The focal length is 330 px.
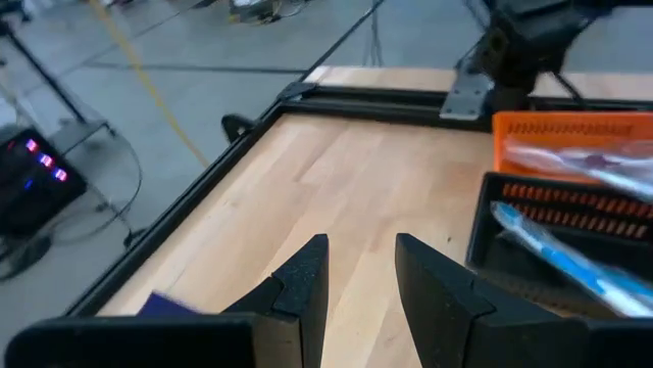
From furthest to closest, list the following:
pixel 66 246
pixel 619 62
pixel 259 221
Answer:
pixel 619 62 > pixel 66 246 > pixel 259 221

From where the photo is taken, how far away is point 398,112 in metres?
0.500

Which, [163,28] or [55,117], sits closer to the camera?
[55,117]

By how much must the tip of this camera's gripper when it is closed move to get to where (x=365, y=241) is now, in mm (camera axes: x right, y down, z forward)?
(30, 41, 254)

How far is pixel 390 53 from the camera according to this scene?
2590mm

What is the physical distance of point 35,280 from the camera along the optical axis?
163.6 centimetres

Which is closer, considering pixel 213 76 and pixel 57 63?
pixel 213 76

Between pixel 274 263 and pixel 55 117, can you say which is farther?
pixel 55 117

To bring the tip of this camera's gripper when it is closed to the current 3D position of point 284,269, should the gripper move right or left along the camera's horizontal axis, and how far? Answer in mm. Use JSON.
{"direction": "left", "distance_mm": 21}

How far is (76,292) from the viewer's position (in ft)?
5.009

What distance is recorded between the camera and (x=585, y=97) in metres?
0.459

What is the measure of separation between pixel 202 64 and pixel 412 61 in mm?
2139

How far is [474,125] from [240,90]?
2.558 metres

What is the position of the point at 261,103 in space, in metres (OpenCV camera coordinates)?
(-0.507, -0.626, 2.480)

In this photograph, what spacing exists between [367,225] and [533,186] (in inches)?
6.64

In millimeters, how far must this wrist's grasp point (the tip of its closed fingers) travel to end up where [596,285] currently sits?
219

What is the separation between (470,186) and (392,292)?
165mm

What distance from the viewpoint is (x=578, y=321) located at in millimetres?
37

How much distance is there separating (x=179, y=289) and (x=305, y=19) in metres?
3.877

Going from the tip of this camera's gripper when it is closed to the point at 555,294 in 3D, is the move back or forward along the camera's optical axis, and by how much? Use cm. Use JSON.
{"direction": "forward", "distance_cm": 14.3}

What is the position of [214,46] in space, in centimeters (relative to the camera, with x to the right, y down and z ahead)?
(-128.7, -158.1, 369.5)

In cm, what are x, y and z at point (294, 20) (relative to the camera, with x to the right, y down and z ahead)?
(-39.6, -188.9, 374.0)

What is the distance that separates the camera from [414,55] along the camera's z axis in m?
2.487

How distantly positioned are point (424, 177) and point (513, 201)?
4.52 inches

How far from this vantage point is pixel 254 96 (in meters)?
2.592

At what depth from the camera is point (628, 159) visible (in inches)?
10.94

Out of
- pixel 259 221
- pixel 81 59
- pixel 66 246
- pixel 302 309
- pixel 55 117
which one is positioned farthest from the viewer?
pixel 81 59
